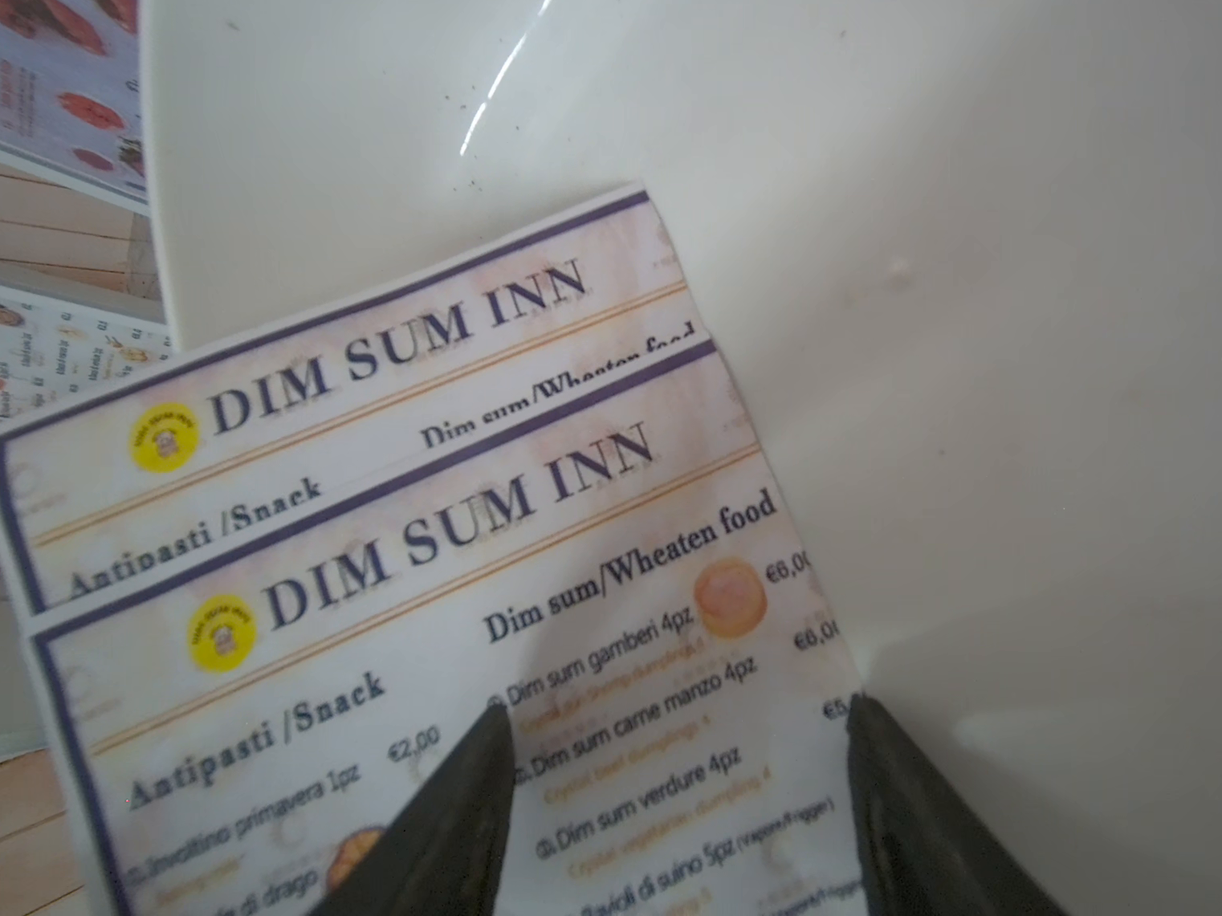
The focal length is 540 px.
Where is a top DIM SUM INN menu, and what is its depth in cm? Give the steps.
Location: (320, 704)
Edges: (68, 806), (796, 529)
Size in the image = √((796 - 68)² + (806 - 529)²) = 779 px
True size ≈ 13.8 cm
Depth = focal length · true size / size in the image = 540 · 13.8 / 779 = 9.6 cm
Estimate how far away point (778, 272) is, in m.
0.104
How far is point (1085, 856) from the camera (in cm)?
8.1
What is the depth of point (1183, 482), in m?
0.071
